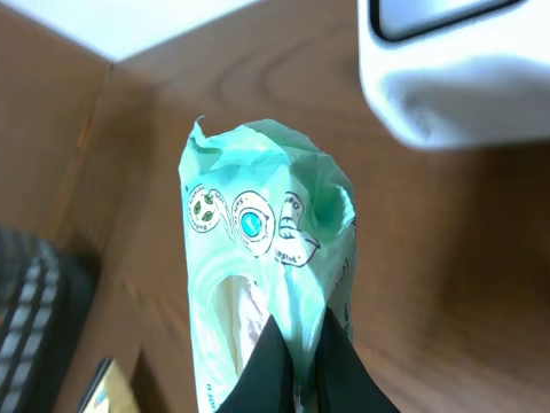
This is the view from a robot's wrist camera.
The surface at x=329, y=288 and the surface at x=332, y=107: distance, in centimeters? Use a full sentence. The segment joining the surface at x=329, y=288 and the surface at x=332, y=107 has a length of 21.9 cm.
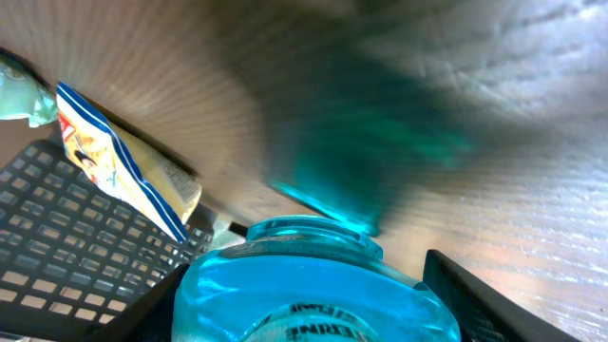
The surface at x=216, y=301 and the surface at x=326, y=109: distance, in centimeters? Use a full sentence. The segment joining the surface at x=216, y=301 and the surface at x=326, y=109 has a length of 5.4 cm.
